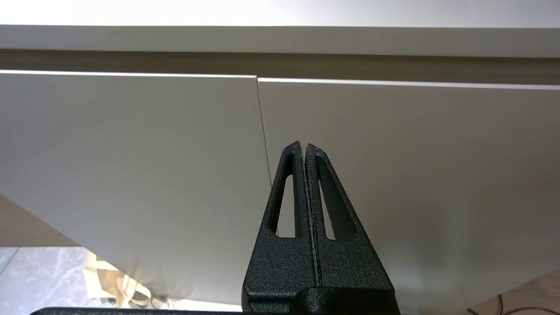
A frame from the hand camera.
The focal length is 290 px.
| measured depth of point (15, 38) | 25cm. |
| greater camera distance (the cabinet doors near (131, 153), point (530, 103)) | The cabinet doors near (131, 153). |
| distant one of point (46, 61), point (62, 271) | Point (62, 271). |
